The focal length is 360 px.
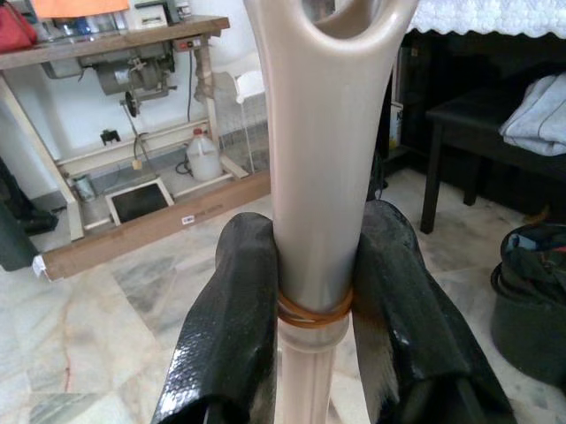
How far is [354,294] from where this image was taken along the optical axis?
9.2cm

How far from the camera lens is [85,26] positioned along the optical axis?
126.2cm

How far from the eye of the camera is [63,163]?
4.940 ft

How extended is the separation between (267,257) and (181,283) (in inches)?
46.48

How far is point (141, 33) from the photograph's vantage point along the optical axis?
1.212 meters

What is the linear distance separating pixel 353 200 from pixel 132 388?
3.361 feet

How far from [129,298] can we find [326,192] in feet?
4.041

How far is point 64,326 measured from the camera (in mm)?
1089

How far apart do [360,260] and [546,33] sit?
981 mm

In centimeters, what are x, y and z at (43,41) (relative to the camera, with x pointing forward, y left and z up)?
(118.0, 79.6, 55.4)

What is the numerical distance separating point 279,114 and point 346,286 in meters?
0.047

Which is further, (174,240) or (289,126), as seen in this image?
(174,240)

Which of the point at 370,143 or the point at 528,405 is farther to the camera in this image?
the point at 528,405

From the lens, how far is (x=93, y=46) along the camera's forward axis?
114.2 centimetres

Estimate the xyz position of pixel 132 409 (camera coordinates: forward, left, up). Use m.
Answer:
(0.862, 0.371, -0.476)

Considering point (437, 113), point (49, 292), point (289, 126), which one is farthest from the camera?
point (49, 292)

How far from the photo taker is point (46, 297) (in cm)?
120.3

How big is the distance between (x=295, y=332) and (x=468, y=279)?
1117 millimetres

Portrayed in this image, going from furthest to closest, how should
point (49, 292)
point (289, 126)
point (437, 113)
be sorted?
point (49, 292) → point (437, 113) → point (289, 126)

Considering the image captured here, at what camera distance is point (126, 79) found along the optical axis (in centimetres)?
145.3

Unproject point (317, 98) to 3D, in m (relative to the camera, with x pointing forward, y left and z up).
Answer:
(0.062, -0.005, 0.019)

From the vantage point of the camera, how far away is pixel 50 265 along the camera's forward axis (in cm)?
123.9
